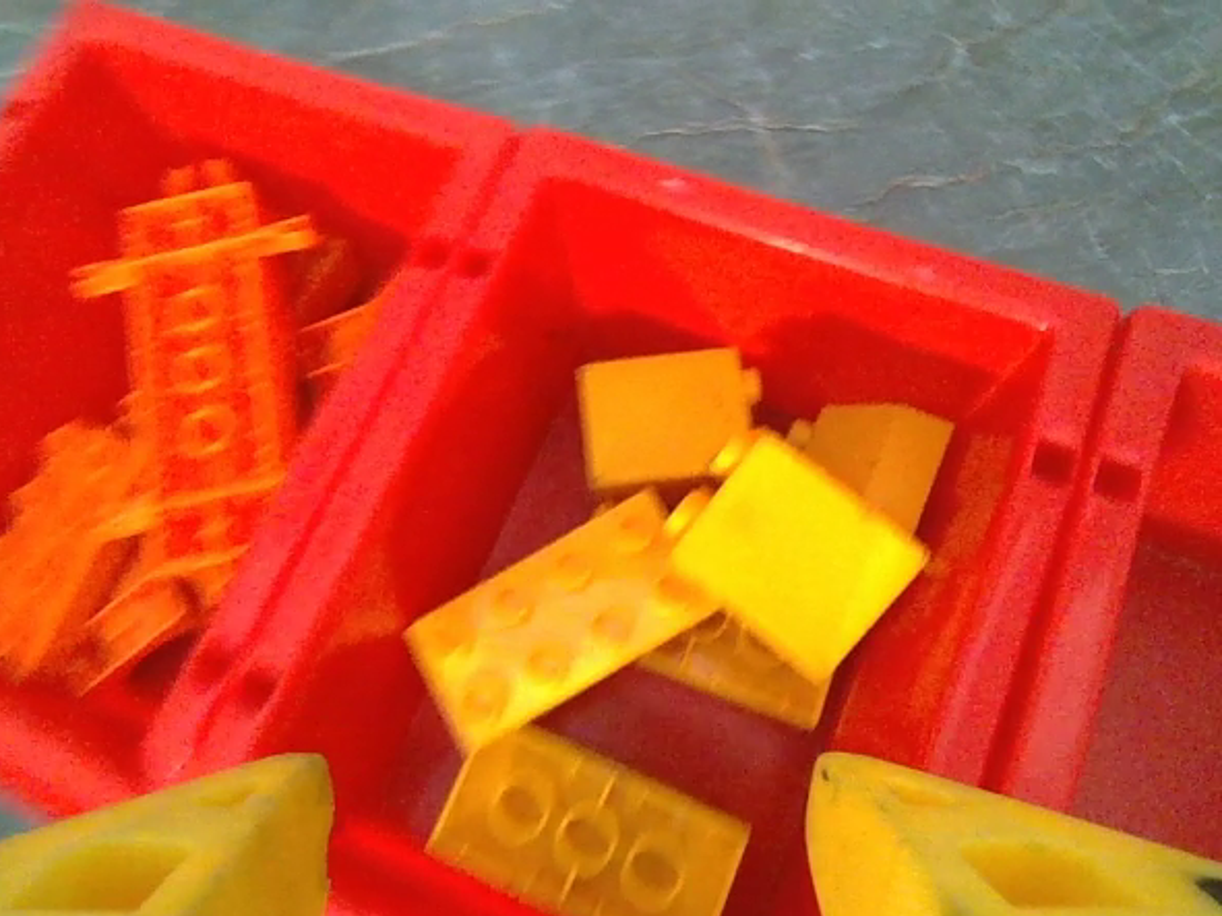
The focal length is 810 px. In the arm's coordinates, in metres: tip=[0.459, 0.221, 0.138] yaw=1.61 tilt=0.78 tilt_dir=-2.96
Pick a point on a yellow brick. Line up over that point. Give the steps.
Yellow brick: pixel (544, 817)
Going straight down, the gripper lands at: (628, 773)
Error right in the picture: about -0.018 m
Error up in the picture: about -0.008 m
Picture right, in the arm's axes = (cos(yaw), sin(yaw)) = (cos(1.61), sin(1.61)) = (-0.039, 0.999)
Picture up, in the arm's axes = (-sin(yaw), cos(yaw)) = (-0.999, -0.039)
Move = error right * picture right + error up * picture up = -0.018 * (-0.039, 0.999) + (-0.008) * (-0.999, -0.039) = (0.009, -0.018) m
New position = tip + move = (0.459, 0.221) + (0.009, -0.018) = (0.468, 0.203) m
Distance to move = sqrt(0.009^2 + (-0.018)^2) = 0.02012 m
Lined up to begin with (within 0.02 m)? 0.02012 >= 0.02, so no
